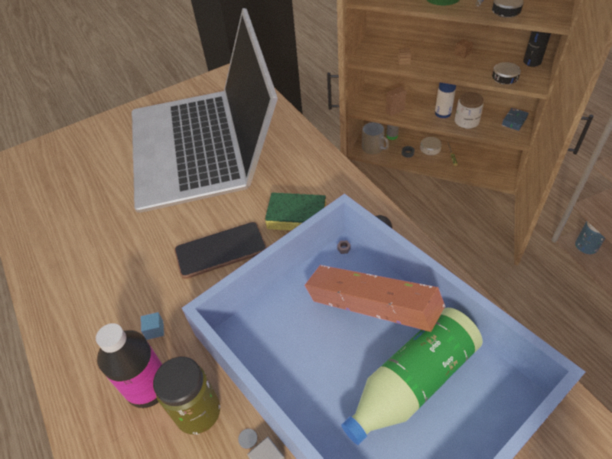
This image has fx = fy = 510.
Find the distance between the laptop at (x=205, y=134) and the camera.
100.9 centimeters
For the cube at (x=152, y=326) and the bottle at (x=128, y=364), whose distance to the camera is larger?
The cube
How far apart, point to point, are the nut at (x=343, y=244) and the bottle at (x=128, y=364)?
37.2 centimeters
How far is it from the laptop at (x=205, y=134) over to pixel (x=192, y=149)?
4.8 centimeters
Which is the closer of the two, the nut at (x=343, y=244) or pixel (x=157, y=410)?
Pixel (x=157, y=410)
